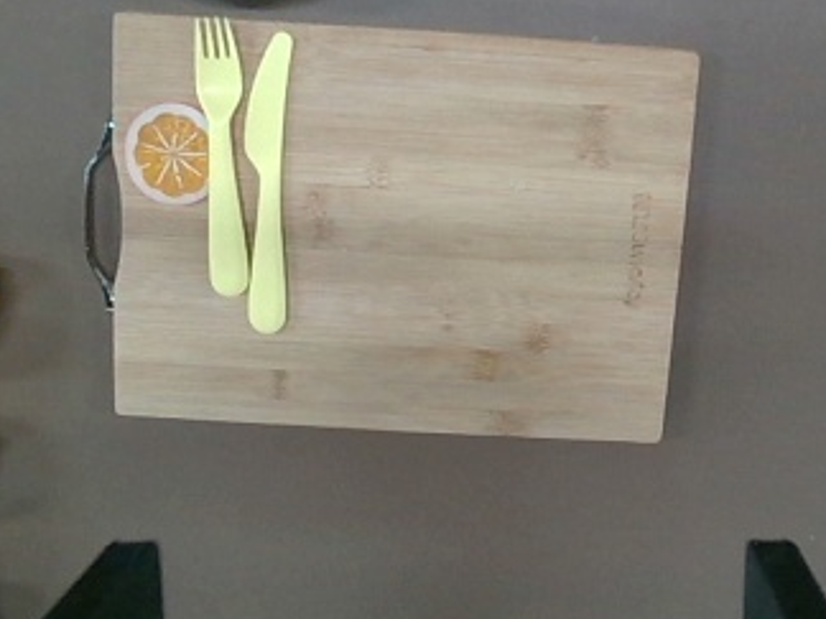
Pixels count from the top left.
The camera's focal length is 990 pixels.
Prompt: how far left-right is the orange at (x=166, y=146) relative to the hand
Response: About 7.4 inches to the left, I think.

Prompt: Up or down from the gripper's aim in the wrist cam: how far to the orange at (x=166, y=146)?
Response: Around 2.0 inches up, I think.

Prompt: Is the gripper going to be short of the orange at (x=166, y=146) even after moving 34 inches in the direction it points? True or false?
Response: False.

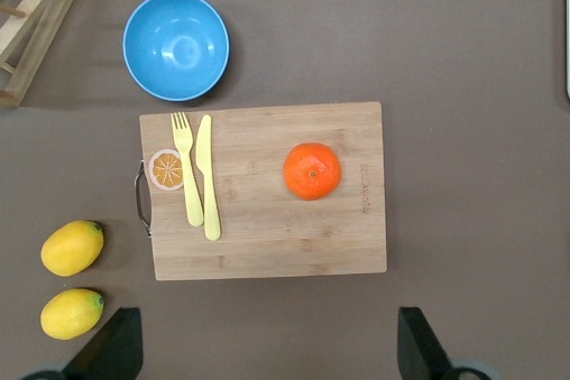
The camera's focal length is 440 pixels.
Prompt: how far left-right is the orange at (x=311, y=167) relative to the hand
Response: About 1.0 inches to the right, I think.

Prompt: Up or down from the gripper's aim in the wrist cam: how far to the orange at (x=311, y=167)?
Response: Around 0.5 inches up, I think.

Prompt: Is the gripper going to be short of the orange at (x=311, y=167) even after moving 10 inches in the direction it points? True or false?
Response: True.

